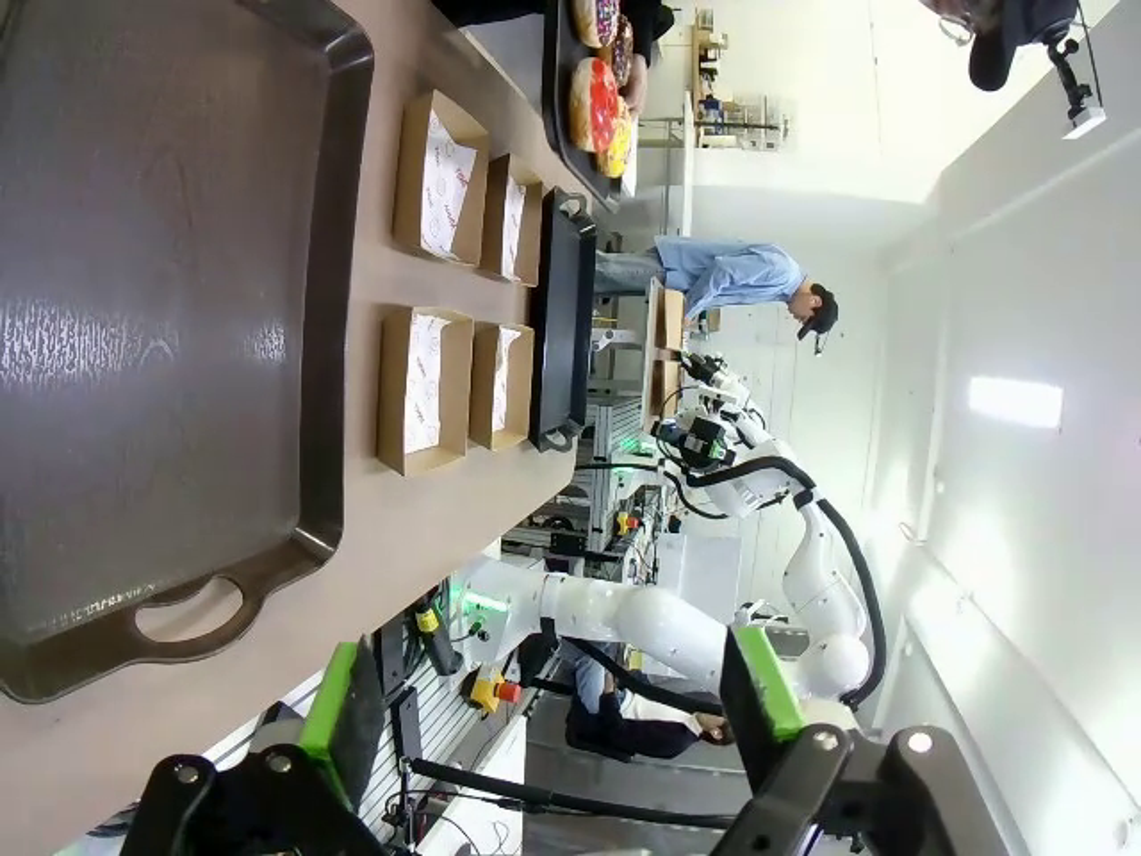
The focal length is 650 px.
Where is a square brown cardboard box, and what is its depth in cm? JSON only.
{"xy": [457, 334], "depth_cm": 65.2}
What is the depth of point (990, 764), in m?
2.287
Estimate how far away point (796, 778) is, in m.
0.083
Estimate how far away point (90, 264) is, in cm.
24.1
